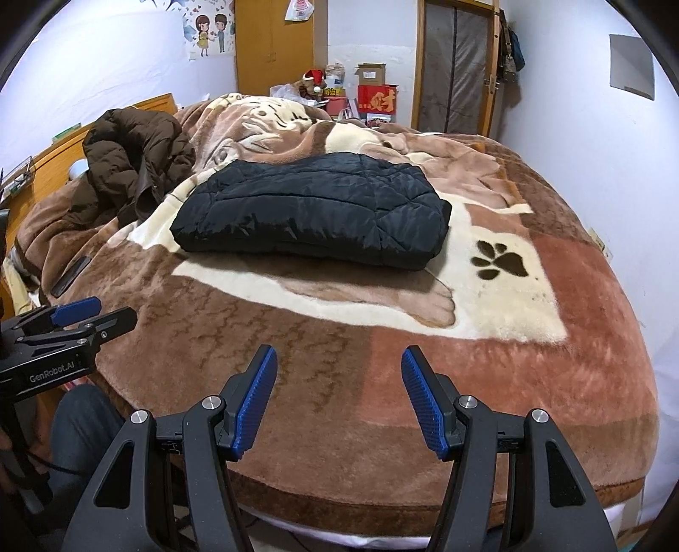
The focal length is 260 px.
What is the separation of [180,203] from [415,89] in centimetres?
269.0

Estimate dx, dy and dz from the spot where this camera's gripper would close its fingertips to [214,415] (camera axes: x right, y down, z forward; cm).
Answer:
(-4.1, 0.5, -5.9)

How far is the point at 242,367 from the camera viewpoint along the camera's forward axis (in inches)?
11.98

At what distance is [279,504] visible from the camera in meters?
0.187

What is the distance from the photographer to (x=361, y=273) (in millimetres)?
428

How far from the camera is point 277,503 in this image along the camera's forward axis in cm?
18.8

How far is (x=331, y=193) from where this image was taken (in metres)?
0.396

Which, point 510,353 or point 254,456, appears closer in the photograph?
point 254,456

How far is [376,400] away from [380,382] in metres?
0.024

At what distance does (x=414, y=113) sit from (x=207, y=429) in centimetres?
308.1

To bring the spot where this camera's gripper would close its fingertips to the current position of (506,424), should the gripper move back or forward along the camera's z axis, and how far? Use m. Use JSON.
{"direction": "back", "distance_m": 0.061}

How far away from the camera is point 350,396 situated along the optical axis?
0.900ft

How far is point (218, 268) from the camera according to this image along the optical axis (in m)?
0.449

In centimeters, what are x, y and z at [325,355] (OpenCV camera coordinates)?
(-1.6, 8.7, 31.7)

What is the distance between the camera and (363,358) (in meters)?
0.313

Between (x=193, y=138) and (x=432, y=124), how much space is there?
2.789m

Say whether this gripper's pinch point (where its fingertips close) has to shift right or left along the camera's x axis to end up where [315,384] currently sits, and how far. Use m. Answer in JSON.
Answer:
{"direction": "left", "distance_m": 0.027}

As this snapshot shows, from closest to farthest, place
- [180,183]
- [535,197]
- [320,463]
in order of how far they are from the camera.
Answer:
[320,463] < [535,197] < [180,183]

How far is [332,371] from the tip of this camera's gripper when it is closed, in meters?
0.182

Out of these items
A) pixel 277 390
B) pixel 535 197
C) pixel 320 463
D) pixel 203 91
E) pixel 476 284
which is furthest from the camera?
pixel 203 91

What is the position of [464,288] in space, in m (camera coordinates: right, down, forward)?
(0.210, 0.006, 0.400)

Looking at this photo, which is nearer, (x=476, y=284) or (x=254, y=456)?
(x=254, y=456)

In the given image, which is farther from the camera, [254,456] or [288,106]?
[288,106]

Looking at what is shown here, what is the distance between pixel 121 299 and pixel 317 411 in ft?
1.333

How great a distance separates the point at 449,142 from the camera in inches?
30.54

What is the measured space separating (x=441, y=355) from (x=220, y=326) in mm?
310

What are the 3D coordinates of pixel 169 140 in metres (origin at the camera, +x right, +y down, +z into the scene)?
(-0.533, -0.457, 0.601)
